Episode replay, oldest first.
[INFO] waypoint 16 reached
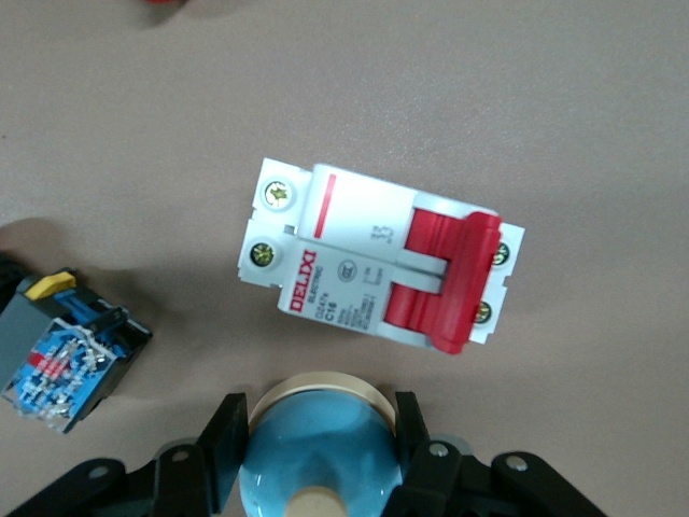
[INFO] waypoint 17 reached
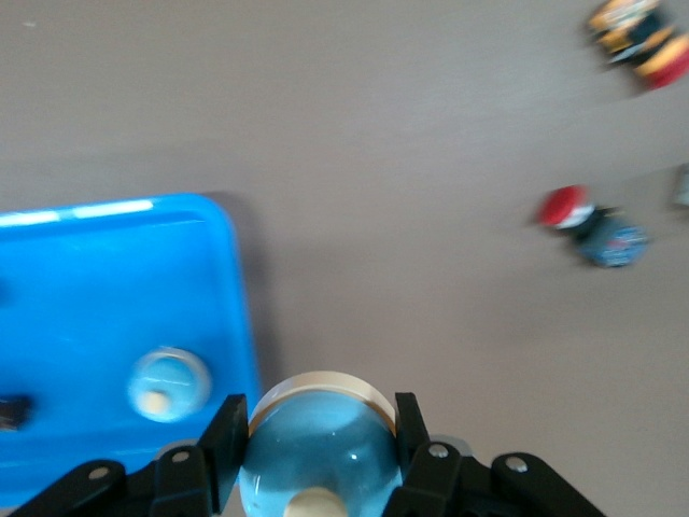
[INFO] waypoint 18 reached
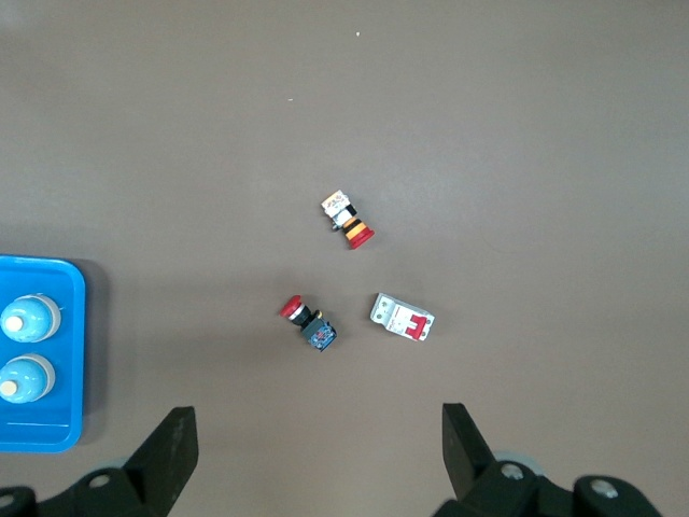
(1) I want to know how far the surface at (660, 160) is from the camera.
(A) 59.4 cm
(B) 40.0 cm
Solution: (A) 59.4 cm
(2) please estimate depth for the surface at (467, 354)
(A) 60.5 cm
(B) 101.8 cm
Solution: (A) 60.5 cm
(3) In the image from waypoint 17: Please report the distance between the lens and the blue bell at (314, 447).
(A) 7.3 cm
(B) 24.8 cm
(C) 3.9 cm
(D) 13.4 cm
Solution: (D) 13.4 cm
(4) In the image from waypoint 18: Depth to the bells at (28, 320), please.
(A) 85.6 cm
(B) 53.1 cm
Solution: (B) 53.1 cm
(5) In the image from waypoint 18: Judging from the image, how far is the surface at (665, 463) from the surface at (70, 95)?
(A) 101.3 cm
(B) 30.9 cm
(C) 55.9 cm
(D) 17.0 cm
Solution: (A) 101.3 cm
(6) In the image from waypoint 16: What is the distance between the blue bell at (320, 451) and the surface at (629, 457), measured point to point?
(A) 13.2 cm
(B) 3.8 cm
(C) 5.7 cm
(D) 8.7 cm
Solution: (A) 13.2 cm
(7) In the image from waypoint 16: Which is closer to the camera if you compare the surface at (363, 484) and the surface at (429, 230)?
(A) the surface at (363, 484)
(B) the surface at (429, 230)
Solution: (B) the surface at (429, 230)
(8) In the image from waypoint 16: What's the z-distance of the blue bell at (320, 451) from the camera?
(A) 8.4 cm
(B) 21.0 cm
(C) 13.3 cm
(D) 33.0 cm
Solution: (C) 13.3 cm
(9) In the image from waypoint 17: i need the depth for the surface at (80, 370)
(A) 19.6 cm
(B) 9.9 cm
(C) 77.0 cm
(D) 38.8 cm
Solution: (D) 38.8 cm
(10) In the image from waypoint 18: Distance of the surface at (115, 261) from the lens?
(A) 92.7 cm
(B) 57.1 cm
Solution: (B) 57.1 cm
